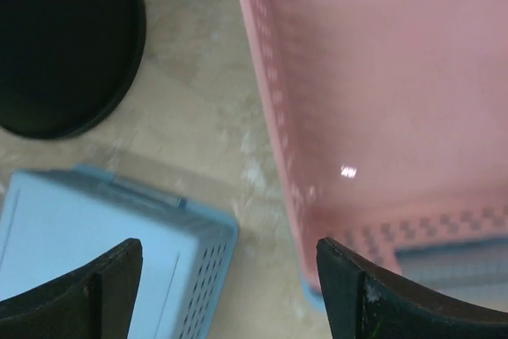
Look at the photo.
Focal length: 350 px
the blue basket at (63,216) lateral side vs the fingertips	left
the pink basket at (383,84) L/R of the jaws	right
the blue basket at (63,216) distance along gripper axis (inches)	3.9
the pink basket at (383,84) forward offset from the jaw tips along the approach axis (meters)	0.195
